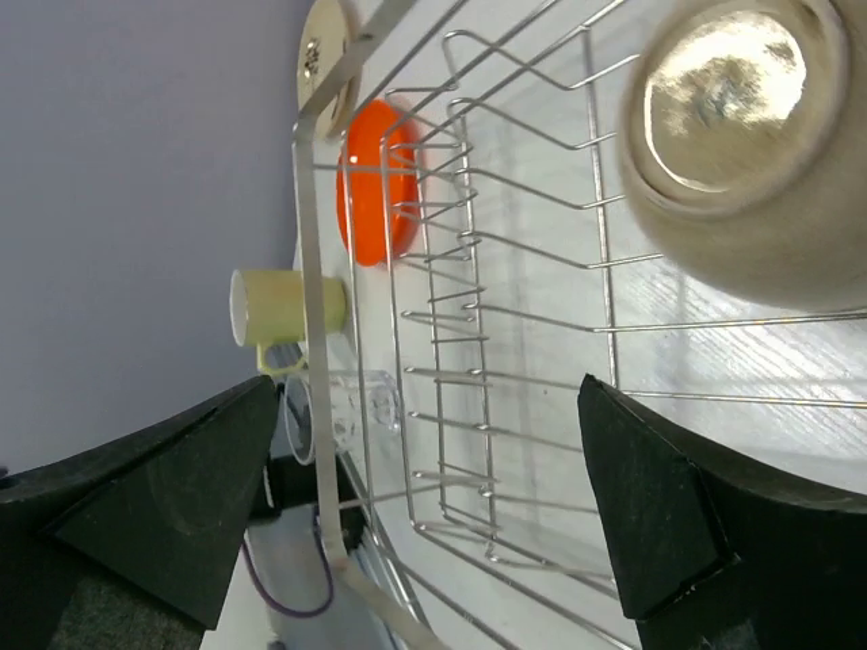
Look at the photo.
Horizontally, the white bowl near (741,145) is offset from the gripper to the right.
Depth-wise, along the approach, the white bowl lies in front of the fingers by 40 mm.
